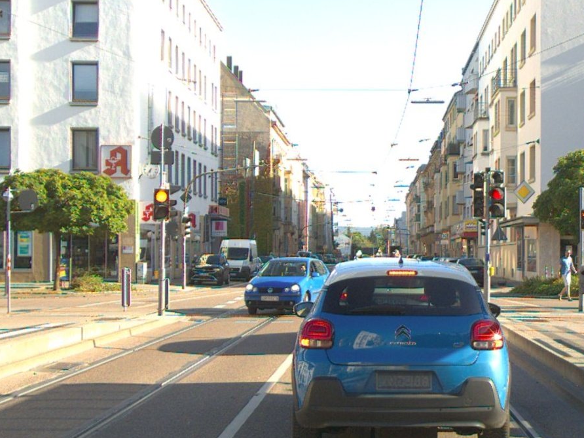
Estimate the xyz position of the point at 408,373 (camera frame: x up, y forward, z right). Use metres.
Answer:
(-1.07, 7.65, 0.84)

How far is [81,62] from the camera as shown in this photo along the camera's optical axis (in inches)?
2114

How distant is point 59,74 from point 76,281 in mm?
11994

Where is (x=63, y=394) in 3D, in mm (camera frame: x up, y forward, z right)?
(-1892, 12205, -2561)

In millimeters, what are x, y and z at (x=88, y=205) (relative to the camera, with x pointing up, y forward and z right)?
(468, 43060, -8004)

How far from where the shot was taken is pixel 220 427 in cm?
944

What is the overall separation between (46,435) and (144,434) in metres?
0.85

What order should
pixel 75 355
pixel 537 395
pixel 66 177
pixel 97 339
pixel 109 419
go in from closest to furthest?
1. pixel 109 419
2. pixel 537 395
3. pixel 75 355
4. pixel 97 339
5. pixel 66 177

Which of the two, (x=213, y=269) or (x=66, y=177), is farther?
(x=213, y=269)

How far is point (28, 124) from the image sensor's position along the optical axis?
53807mm

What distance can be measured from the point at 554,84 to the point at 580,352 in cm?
4081

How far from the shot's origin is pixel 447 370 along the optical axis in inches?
300

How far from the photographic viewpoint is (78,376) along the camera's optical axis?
14.0 meters

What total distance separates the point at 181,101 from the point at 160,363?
5100cm

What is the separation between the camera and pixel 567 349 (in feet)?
43.9

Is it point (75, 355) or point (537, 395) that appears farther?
point (75, 355)

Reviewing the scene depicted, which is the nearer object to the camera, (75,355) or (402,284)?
(402,284)

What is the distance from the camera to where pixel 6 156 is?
179ft

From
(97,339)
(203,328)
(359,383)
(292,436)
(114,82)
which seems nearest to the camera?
(359,383)

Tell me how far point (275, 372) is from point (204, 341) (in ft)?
17.9

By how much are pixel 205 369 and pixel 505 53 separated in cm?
5558

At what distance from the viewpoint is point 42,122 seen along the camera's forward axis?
53.8 meters

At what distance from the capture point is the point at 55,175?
45.0 m
